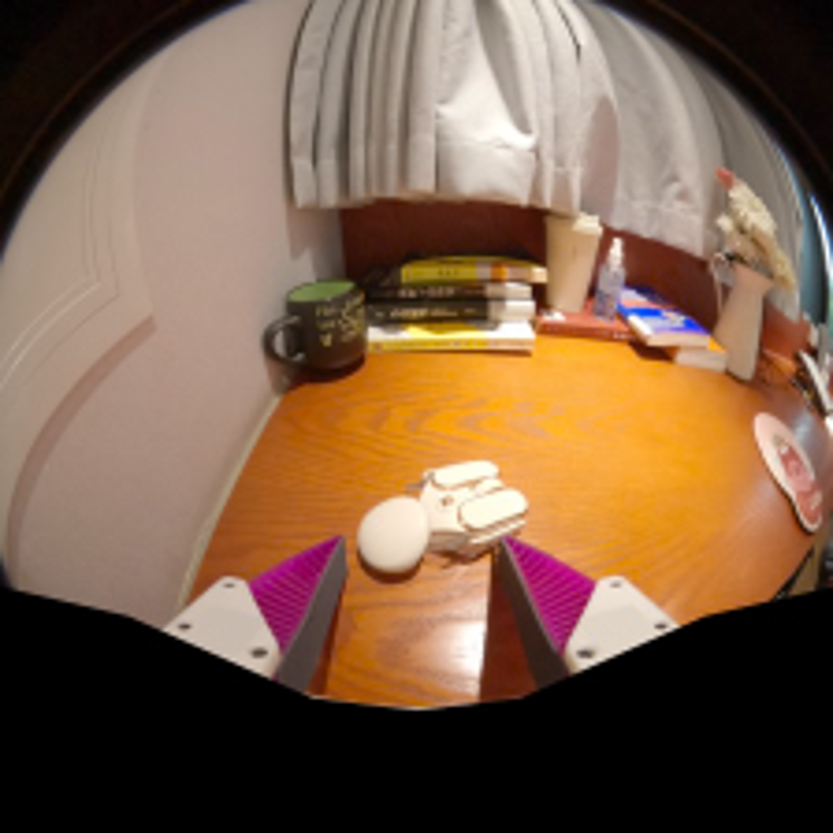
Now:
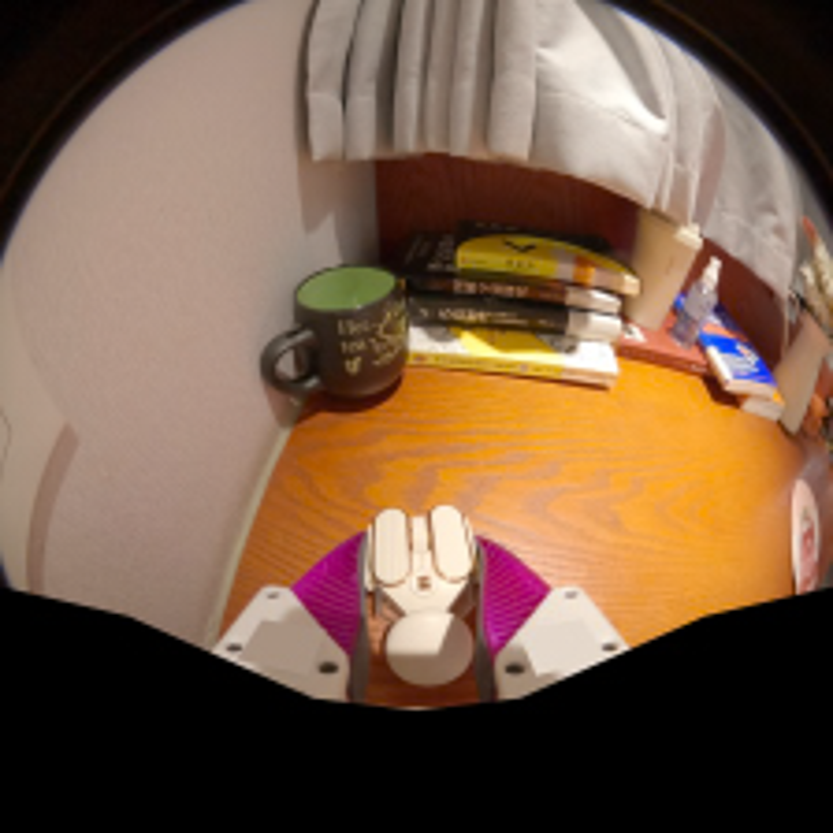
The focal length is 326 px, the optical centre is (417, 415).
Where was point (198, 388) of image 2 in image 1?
[225, 338]
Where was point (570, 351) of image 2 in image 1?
[493, 329]
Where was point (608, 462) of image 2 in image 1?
[529, 397]
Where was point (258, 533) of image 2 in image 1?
[254, 459]
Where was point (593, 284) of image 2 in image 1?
[507, 278]
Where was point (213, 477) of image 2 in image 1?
[227, 404]
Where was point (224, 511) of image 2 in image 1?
[231, 435]
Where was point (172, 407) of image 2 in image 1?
[209, 342]
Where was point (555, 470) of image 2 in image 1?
[483, 403]
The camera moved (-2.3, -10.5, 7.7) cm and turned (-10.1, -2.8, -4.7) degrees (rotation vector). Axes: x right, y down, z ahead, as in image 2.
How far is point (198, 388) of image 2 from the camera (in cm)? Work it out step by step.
Same point in image 1: (225, 338)
Lens distortion: too large to triangulate
Depth by eye ≈ 15.2 cm
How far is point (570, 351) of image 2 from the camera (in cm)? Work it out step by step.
Same point in image 1: (493, 329)
Lens distortion: too large to triangulate
Depth by eye ≈ 28.7 cm
